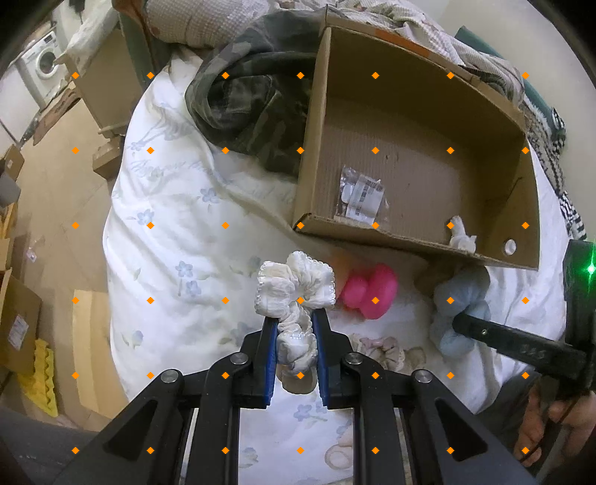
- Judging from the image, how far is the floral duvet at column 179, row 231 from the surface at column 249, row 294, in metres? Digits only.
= 0.088
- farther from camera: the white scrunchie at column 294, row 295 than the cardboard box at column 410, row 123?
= Nope
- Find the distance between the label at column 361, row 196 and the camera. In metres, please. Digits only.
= 0.215
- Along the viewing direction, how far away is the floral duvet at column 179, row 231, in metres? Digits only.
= 0.192
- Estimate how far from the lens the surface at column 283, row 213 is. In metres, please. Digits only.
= 0.213
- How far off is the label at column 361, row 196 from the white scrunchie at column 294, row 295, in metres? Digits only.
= 0.143
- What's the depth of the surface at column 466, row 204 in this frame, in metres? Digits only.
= 0.245
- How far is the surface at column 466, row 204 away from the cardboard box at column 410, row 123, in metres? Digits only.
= 0.133
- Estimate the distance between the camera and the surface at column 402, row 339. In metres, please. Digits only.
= 0.198
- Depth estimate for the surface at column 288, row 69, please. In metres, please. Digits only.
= 0.218
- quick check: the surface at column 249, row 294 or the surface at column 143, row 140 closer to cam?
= surface at column 249, row 294
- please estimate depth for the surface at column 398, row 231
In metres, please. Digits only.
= 0.227
